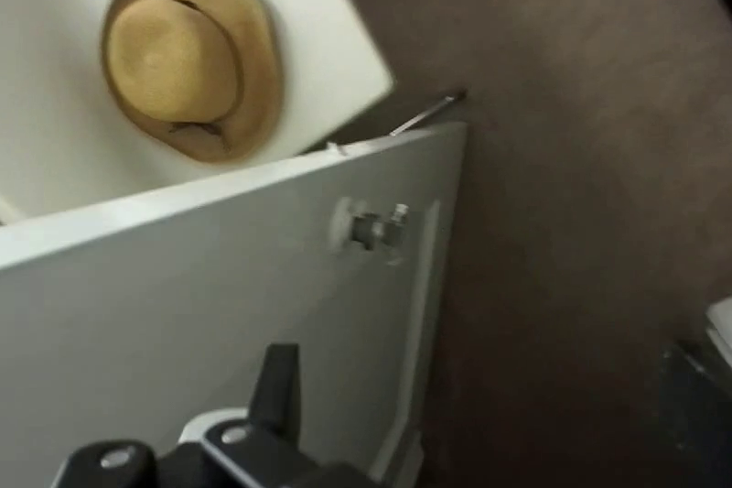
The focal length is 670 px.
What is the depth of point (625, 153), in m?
1.441
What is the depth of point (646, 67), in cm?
138.7
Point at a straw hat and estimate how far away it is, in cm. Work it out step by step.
Pixel: (190, 56)
Endpoints: (107, 77), (273, 45)
Size in the image = sqrt((273 - 107)**2 + (77 - 45)**2) = 169 px
Physical size ~ 26.0 cm
Depth = focal length * physical size / size in the image = 670 * 26.0 / 169 = 103.1 cm
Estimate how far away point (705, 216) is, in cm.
143.1
